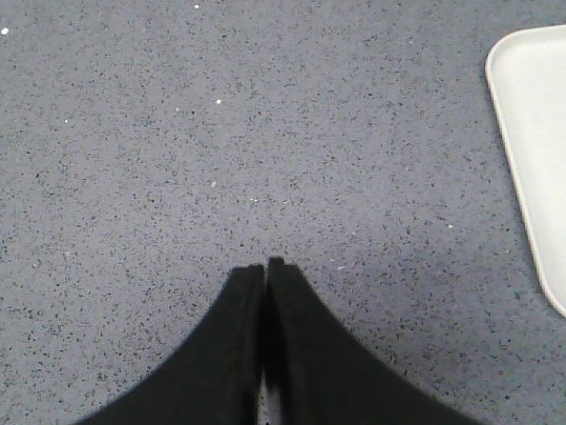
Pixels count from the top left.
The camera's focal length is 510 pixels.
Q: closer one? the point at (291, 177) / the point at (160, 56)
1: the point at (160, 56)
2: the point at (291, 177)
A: 2
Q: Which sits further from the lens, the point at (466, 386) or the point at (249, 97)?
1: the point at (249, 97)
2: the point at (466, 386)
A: 1
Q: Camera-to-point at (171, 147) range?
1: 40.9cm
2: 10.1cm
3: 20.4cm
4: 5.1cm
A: 1
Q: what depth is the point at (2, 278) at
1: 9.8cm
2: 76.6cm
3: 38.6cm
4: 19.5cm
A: 3
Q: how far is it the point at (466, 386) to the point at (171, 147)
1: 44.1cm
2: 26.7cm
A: 2
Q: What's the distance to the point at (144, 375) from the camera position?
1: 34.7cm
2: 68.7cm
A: 1
